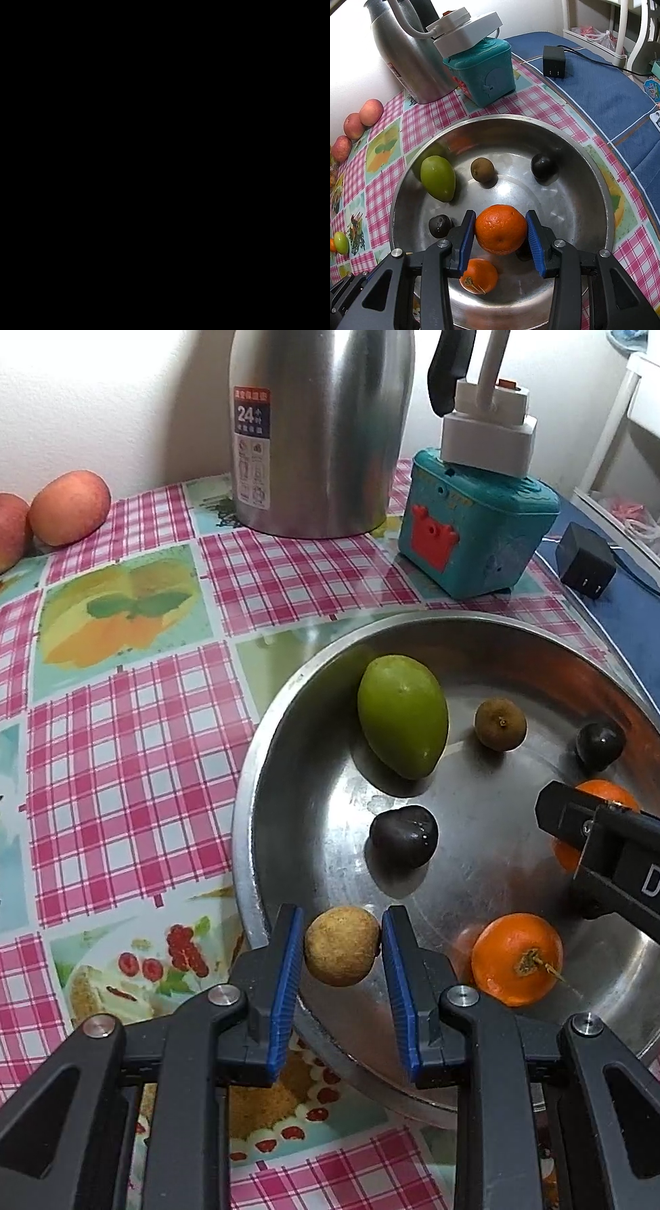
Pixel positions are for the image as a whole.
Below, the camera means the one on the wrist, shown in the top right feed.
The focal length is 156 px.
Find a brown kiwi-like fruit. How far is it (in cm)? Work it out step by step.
Location: (482, 169)
Edge pixels: (473, 160), (491, 180)
Span in the image = √((491 − 473)² + (180 − 160)²) = 27 px
Real span ≈ 2.8 cm
Distance from the camera = focal length × real span / span in the image = 156 × 2.8 / 27 = 16.2 cm
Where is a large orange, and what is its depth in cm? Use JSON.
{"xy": [501, 229], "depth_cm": 9.8}
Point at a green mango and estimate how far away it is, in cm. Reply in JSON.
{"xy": [437, 177], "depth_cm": 15.3}
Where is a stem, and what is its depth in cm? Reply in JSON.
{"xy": [469, 281], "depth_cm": 11.0}
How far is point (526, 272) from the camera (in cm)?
13.1
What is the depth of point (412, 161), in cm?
16.9
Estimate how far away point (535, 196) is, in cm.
15.7
